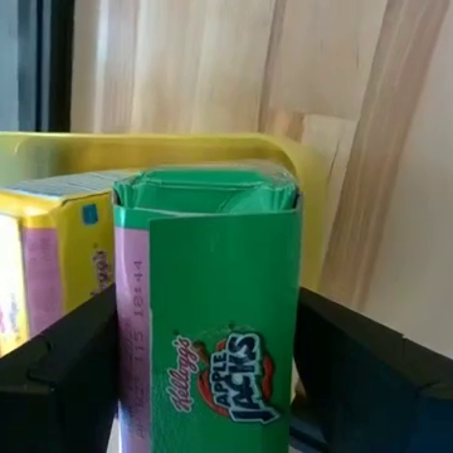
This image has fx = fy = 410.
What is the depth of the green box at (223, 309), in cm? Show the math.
True size: about 3.5 cm
Endpoints: (117, 309), (296, 309)
Apparent size = 296 - 117 = 179 px
Depth = focal length * true size / apparent size = 410 * 3.5 / 179 = 8.0 cm
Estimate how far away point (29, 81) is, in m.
0.276
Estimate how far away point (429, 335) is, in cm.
19.1
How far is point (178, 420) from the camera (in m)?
0.078
